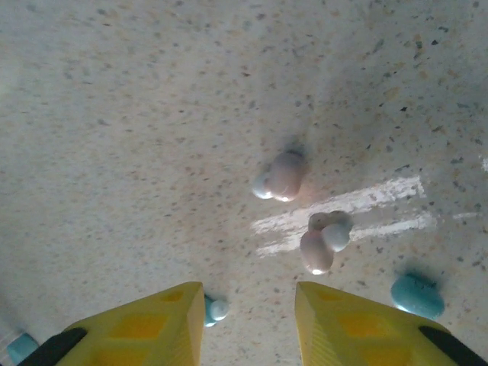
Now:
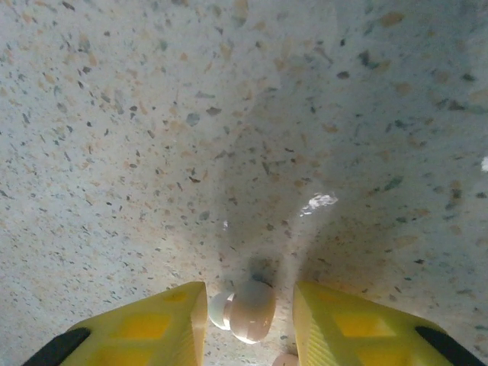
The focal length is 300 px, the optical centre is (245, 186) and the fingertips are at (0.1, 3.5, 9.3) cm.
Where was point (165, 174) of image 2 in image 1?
[226, 75]
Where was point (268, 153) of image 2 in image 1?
[295, 41]
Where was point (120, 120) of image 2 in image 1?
[198, 37]
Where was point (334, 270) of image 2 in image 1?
[345, 133]
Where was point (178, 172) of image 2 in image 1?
[234, 71]
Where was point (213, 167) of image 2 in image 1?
[259, 61]
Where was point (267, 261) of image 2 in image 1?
[296, 136]
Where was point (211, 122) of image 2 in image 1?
[259, 25]
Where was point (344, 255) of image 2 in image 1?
[351, 117]
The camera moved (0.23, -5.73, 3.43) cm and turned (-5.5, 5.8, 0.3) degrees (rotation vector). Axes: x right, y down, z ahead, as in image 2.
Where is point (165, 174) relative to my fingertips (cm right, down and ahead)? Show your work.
In image 1: (226, 75)
Lens distortion: small
With the camera's turn undone = (226, 75) rotated by (5.5, -5.8, -0.3) degrees = (193, 40)
Disparity in y = 40 - 174 = -134 px
Pixels from centre = 40 - 186 = -146 px
Depth = (focal length × move down - pixels from centre × move ahead) / disparity = (300 × (-5.73) - (-146) × 3.43) / (-134) = (-1719 - (-500.78)) / (-134) = -1218.22 / (-134) = 9.1 cm
Right of the camera = (x - centre x) × depth / focal length = (165 - 245) × 9.1 / 300 = -2.4 cm
Down from the camera = (y - centre y) × depth / focal length = (174 - 186) × 9.1 / 300 = -0.4 cm
Offset = (right, down, depth) - fingertips = (-2.4, -0.4, 9.1) - (0.1, 3.5, 9.3) = (-2.5, -3.9, -0.2) cm
Would closing now pinch that exact spot? no
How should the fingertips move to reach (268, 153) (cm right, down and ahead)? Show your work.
In image 1: (295, 41)
Lens distortion: small
With the camera's turn undone = (295, 41) rotated by (5.5, -5.8, -0.3) degrees = (265, 5)
Disparity in y = 5 - 153 = -148 px
Pixels from centre = 5 - 186 = -181 px
Depth = (focal length × move down - pixels from centre × move ahead) / disparity = (300 × (-5.73) - (-181) × 3.43) / (-148) = (-1719 - (-620.83)) / (-148) = -1098.17 / (-148) = 7.4 cm
Right of the camera = (x - centre x) × depth / focal length = (268 - 245) × 7.4 / 300 = 0.6 cm
Down from the camera = (y - centre y) × depth / focal length = (153 - 186) × 7.4 / 300 = -0.8 cm
Offset = (right, down, depth) - fingertips = (0.6, -0.8, 7.4) - (0.1, 3.5, 9.3) = (0.5, -4.3, -1.9) cm
Would closing now pinch that exact spot? no
